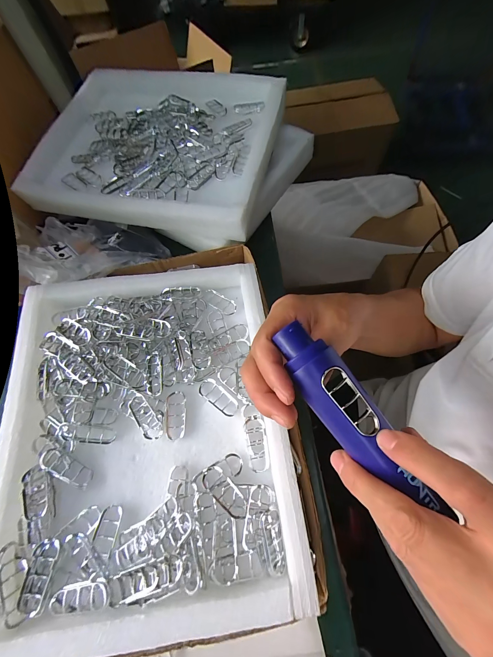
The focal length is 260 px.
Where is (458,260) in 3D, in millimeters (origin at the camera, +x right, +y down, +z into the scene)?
(254, -81, 308)

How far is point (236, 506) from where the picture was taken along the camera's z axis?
247 mm

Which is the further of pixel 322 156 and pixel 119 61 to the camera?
pixel 322 156

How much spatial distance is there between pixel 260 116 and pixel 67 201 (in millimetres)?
319

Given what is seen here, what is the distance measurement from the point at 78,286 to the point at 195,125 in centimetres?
30.8

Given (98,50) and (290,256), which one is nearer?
(290,256)

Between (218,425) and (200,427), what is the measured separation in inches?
0.78

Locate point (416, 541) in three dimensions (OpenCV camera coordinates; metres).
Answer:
(0.090, 0.113, 0.131)

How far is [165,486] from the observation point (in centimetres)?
25.8

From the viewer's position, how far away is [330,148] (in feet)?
4.10

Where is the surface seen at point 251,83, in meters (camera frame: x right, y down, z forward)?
(0.009, -0.388, 0.434)

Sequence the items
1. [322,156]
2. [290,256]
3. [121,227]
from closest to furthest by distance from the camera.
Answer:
1. [121,227]
2. [290,256]
3. [322,156]

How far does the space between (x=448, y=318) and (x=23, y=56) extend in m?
0.76

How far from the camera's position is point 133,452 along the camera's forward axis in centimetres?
27.8

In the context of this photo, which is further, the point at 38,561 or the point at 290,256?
the point at 290,256

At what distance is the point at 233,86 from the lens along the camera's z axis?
44.1 cm

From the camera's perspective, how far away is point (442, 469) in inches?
5.01

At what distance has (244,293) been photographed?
33.0 centimetres

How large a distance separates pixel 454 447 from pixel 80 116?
724 millimetres

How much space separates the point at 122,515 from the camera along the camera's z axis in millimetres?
250

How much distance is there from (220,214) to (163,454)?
11.64 inches

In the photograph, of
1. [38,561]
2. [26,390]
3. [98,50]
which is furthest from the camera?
[98,50]

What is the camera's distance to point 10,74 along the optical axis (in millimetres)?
465
